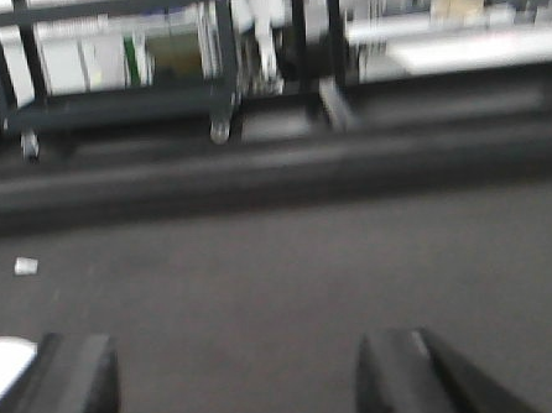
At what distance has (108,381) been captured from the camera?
3.95 inches

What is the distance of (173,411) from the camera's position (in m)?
0.579

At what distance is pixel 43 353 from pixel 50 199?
3.258ft

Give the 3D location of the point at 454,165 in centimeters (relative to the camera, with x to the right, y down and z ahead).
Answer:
(28.4, -6.7, 100.8)

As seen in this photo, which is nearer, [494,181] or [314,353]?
[314,353]

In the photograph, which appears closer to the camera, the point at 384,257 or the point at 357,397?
the point at 357,397

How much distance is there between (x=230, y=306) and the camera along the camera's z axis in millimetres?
736

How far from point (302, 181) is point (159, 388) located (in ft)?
1.613

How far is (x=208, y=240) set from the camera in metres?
0.892

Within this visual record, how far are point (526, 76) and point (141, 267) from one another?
4.049 feet

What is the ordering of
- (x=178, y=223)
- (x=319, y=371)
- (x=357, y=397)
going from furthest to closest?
(x=178, y=223) → (x=319, y=371) → (x=357, y=397)

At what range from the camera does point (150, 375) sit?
2.067ft

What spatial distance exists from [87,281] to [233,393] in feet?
1.102

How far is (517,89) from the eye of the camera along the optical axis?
64.19 inches

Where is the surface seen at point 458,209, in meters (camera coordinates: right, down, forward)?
(0.256, 0.004, 0.888)

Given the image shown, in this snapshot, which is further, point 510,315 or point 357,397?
point 510,315

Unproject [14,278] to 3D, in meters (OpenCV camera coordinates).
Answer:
(-0.391, 0.108, 0.893)

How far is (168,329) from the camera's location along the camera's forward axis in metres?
0.710

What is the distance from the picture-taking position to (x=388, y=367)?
100 mm

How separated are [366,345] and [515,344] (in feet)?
1.830

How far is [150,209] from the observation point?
1.034 metres

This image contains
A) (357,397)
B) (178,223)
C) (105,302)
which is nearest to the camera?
(357,397)

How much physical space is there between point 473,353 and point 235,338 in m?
0.241
